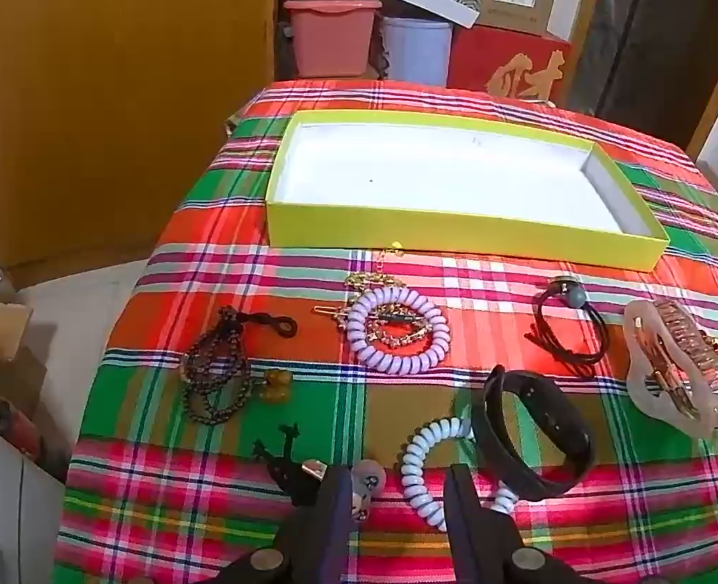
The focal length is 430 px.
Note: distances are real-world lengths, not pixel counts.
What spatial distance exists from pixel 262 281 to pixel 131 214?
802 mm

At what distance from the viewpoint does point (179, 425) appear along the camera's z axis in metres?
0.186

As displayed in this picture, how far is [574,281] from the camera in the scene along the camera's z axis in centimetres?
23.9

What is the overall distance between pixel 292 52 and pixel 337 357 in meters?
0.898

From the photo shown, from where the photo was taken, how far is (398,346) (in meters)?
0.219

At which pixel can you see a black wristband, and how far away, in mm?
[536,435], 185 mm

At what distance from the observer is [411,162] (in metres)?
0.348

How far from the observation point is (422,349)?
0.722ft

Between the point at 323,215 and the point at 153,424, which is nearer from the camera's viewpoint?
the point at 153,424

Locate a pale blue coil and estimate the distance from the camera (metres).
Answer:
[431,481], 0.170 metres

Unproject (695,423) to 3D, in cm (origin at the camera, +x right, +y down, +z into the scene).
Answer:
(16.9, 5.9, 16.0)

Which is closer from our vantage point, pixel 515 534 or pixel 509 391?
pixel 515 534

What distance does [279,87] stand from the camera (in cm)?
48.5

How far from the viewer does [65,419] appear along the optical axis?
0.703 metres

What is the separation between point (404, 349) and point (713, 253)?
0.334m

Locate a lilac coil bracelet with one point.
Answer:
[397,330]

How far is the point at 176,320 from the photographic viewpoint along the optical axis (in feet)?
0.752

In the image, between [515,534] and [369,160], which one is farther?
[369,160]

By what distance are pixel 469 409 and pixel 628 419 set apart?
0.301ft

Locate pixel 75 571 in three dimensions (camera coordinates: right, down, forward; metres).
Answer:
(-0.132, 0.115, 0.131)
